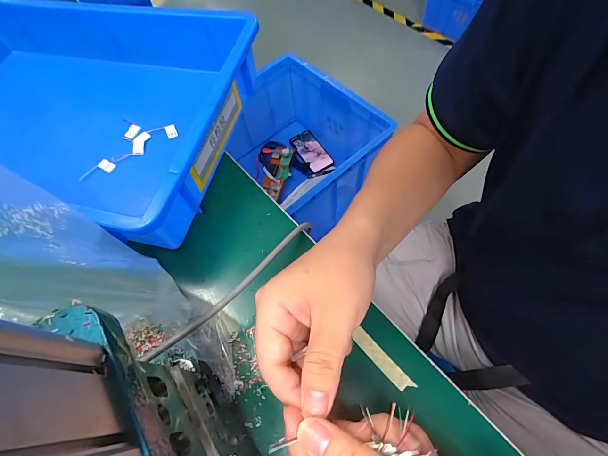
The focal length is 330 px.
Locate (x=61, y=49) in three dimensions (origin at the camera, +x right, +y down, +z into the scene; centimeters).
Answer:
(-33.7, -24.8, 46.3)

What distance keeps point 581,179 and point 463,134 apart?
13.2 cm

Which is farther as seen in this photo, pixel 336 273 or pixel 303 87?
pixel 303 87

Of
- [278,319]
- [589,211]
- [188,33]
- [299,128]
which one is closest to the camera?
[278,319]

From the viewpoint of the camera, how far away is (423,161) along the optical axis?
13.72 inches

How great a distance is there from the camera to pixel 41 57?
47.4 centimetres

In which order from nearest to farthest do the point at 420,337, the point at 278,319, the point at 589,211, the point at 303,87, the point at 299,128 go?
the point at 278,319, the point at 589,211, the point at 420,337, the point at 303,87, the point at 299,128

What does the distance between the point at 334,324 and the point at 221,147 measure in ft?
0.834

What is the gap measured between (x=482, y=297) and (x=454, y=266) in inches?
3.24

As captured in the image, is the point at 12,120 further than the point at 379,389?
Yes

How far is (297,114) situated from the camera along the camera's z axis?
41.78 inches

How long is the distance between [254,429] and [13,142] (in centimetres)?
55.3

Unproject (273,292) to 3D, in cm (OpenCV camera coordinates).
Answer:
(-2.0, 4.3, 22.0)

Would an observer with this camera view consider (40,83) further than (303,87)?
No

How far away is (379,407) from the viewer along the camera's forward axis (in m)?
0.270

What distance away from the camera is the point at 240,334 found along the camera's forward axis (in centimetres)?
29.6

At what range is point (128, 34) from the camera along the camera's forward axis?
423 millimetres

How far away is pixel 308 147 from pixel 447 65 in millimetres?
722

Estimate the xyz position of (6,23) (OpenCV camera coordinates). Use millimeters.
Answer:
(-387, -267, 434)

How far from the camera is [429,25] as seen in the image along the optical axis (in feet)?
4.502

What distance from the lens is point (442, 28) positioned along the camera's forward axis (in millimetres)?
1339

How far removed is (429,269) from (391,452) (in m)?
0.337

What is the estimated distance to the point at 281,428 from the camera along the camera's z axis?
261 mm
